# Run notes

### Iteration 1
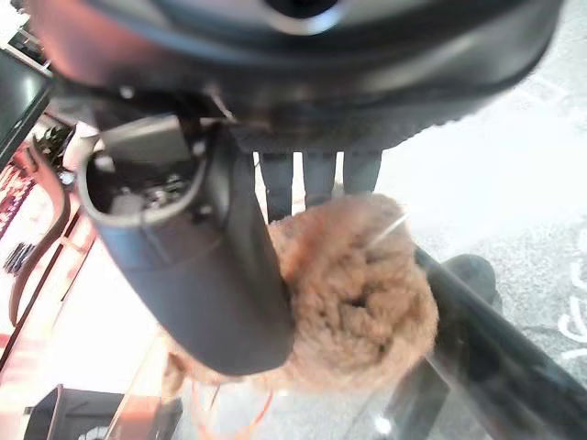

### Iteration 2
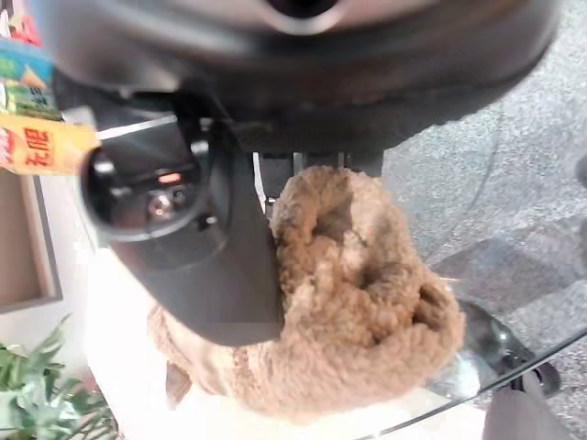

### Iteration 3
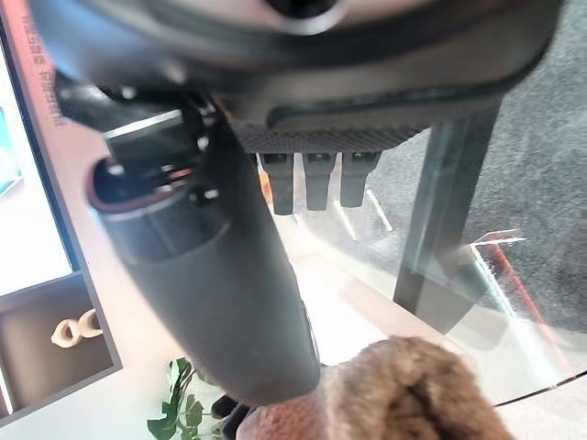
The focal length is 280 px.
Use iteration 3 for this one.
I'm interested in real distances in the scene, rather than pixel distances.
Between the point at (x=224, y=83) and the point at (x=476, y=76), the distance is 4.3 centimeters.
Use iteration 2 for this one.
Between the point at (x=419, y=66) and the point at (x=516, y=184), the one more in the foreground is the point at (x=419, y=66).
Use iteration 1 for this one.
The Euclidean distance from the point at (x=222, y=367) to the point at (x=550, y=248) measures 59.1 centimeters.
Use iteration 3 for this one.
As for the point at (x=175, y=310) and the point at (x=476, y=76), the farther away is the point at (x=175, y=310).
